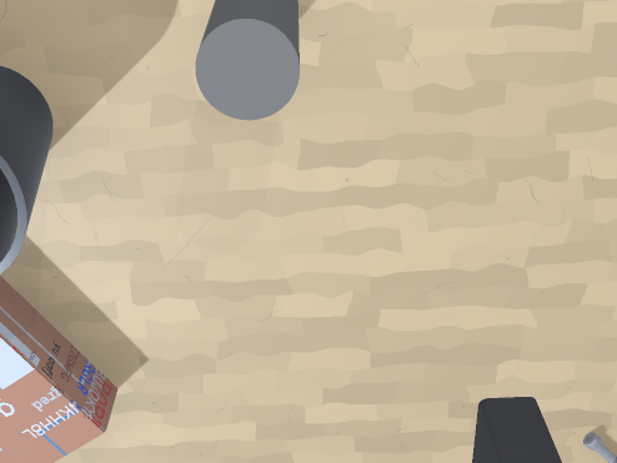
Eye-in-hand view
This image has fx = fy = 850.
[INFO] the spot at pixel x=381, y=340 distance to camera: 15.7 inches.
[INFO] depth at the cylinder seen at x=251, y=44: 9.9 inches.
[INFO] 3D dist the spot at pixel x=109, y=402 to the cylinder seen at x=251, y=44: 8.5 inches.
[INFO] camera range to the spot at pixel x=488, y=144: 13.9 inches.
[INFO] the bolt seen at x=608, y=456 range from camera: 16.9 inches.
